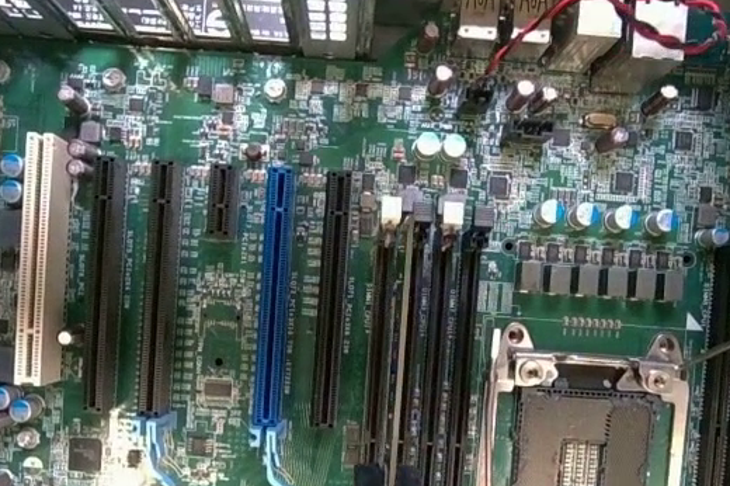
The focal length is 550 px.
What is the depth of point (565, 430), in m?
0.201
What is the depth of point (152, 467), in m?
0.185
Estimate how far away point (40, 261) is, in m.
0.184
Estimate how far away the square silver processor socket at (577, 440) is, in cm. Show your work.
Actual size ≈ 7.2 cm
Edges: (491, 433), (682, 450)
Size in pixels = √((682 − 491)² + (450 − 433)²) = 192 px
Depth = focal length × actual size ÷ size in pixels = 550 × 7.2 ÷ 192 = 20.6 cm
